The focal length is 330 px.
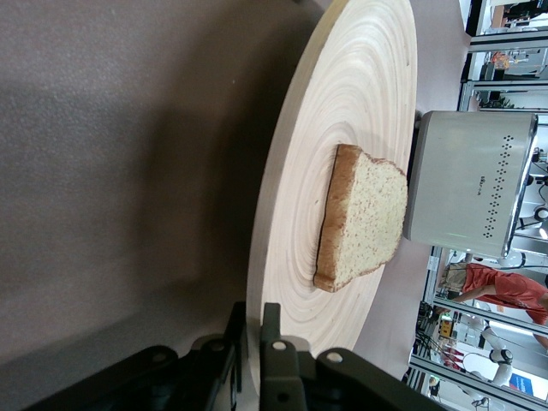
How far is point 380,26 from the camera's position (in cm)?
22.3

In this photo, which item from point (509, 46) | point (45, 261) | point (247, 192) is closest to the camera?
point (45, 261)

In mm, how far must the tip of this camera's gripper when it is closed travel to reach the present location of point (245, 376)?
93

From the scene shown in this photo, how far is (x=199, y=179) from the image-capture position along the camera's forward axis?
165mm

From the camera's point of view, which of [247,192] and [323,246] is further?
[323,246]

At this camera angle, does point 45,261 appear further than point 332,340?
No

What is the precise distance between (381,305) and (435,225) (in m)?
0.178

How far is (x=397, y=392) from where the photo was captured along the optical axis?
0.093 metres

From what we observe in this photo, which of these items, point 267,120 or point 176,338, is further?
point 267,120

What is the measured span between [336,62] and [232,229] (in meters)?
0.119

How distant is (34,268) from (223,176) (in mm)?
96

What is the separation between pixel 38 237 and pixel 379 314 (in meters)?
0.613

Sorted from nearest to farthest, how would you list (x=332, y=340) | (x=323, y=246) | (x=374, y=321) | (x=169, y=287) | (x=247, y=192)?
(x=169, y=287)
(x=247, y=192)
(x=323, y=246)
(x=332, y=340)
(x=374, y=321)

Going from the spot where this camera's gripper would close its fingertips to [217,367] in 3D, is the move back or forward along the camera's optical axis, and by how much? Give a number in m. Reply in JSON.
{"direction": "back", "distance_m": 0.061}

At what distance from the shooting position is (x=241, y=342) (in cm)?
13.6

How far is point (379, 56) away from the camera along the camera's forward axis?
24.8 centimetres

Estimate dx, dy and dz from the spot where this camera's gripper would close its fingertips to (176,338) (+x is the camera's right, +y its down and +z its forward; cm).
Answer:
(-4.1, 0.5, 0.7)

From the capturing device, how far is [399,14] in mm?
228

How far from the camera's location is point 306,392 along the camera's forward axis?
10.7 cm

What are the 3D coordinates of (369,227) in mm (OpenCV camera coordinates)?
(80, 16, 287)

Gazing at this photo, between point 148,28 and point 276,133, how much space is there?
64 millimetres

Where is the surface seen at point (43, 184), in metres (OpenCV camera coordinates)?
(-0.075, -0.008, 0.106)

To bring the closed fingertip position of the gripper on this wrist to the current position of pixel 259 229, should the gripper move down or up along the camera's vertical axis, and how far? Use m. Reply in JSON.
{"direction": "up", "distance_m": 0.054}

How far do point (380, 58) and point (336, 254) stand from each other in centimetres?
15.1

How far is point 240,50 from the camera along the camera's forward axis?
174 mm

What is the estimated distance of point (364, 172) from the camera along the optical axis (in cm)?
25.4

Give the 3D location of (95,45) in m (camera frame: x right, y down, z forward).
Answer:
(-0.062, -0.056, 0.112)
